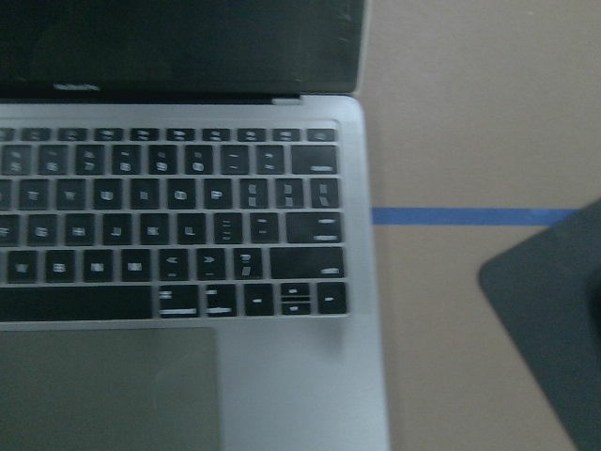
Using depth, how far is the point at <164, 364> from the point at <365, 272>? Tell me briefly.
The estimated distance from the point at <365, 272> to the point at <164, 364> is 0.113 m.
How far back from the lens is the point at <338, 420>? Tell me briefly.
The estimated depth of the point at <338, 420> from the camera is 0.220 m.
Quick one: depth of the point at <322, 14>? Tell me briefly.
From where the picture was taken, the point at <322, 14> is about 0.249 m away.
